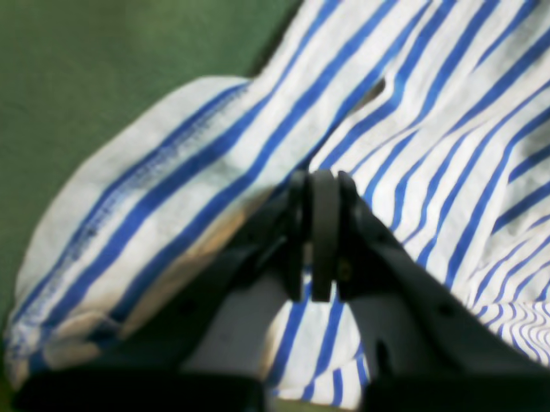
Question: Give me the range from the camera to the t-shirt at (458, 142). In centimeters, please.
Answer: 15.0 centimeters or so.

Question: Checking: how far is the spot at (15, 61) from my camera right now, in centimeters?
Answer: The spot at (15, 61) sits about 8.8 centimeters away.

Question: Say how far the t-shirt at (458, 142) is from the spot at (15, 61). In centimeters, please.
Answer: 17.3 centimeters or so.

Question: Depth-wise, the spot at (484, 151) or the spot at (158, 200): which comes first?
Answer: It looks like the spot at (158, 200) is nearer.

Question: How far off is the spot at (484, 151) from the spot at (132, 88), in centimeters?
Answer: roughly 16.9 centimeters

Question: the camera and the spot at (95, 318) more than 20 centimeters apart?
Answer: No

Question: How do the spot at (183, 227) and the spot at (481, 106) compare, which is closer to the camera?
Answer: The spot at (183, 227).

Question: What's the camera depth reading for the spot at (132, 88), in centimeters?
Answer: That's 9.8 centimeters.

